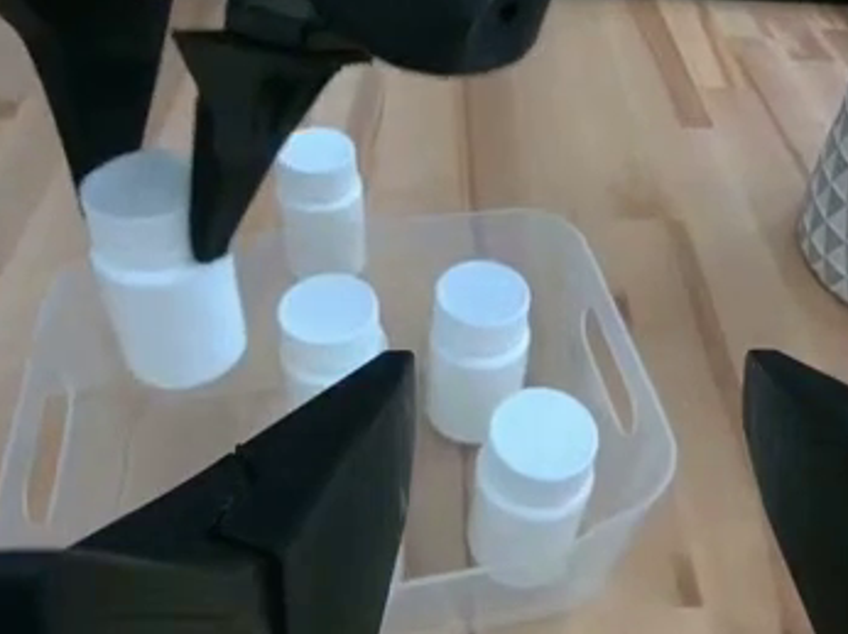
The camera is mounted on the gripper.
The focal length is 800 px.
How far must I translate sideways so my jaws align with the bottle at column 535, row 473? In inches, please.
left 0.3 inches
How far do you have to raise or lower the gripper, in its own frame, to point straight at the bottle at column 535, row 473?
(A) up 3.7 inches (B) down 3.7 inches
B
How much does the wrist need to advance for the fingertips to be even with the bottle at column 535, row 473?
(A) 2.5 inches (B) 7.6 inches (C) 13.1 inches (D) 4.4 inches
D
